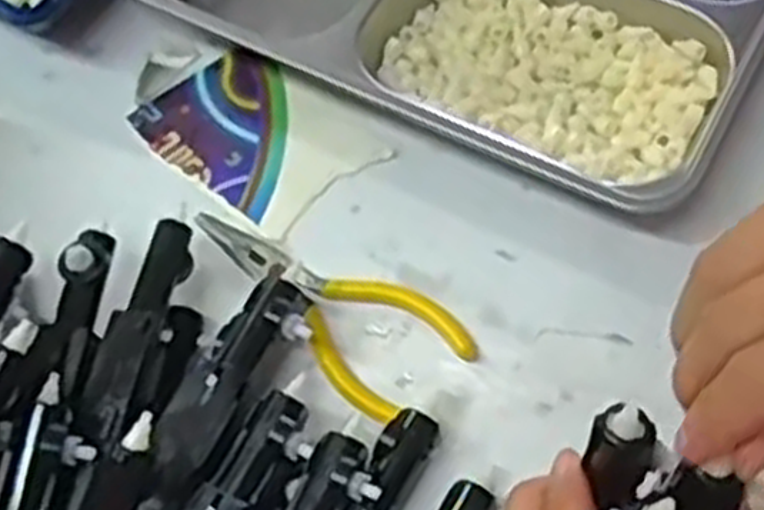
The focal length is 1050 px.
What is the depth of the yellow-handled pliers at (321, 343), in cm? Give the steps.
Opposite edges: (203, 214), (385, 426)
Physical span across the view ≈ 11.2 cm
Span in the image = sqrt((385 - 203)^2 + (426 - 214)^2) = 279 px
Distance = focal length * physical span / span in the image = 1050 * 11.2 / 279 = 42.2 cm
